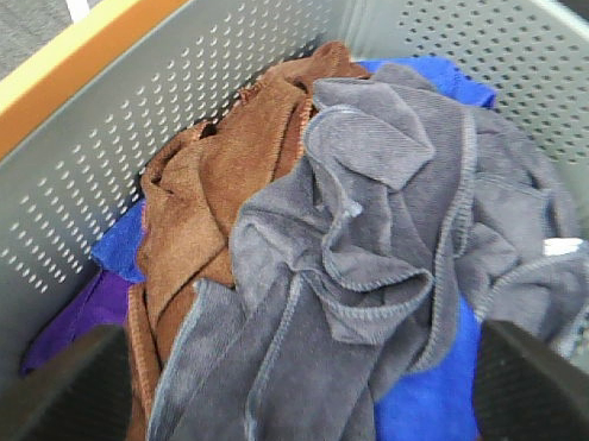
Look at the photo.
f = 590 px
For a robot that picked up the blue cloth at pixel (423, 439), which way would it carry it to reach the grey perforated basket at pixel (220, 83), left or right in the frame?
Options: right | left
left

Seen from the wrist camera, is moving the small white tag at pixel (564, 246) toward the grey perforated basket at pixel (220, 83) a move to the right or to the left?
Options: left | right
left

Is the grey-lavender towel at pixel (386, 273) located left or right of the gripper in the camera view?
Options: right | left
right

The brown cloth at pixel (208, 201) is the destination. Which way should the grey-lavender towel at pixel (386, 273) be pushed: left or right?
Options: left | right
left

In this photo, which way must the blue cloth at pixel (423, 439) travel vertically to reach the brown cloth at pixel (208, 201): up or down?
Options: down | up
up

Judging by the image, which way, down or up, should the small white tag at pixel (564, 246) go to reach the grey perforated basket at pixel (220, 83)?
Options: down | up
up

